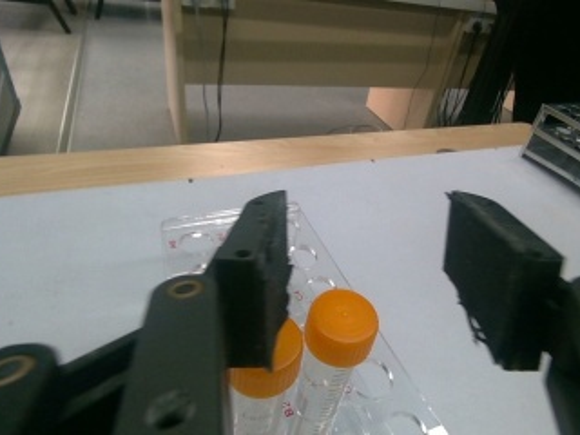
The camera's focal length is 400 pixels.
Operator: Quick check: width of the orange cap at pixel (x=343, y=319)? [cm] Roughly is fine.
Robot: The span of the orange cap at pixel (x=343, y=319) from edge to edge is 2 cm.
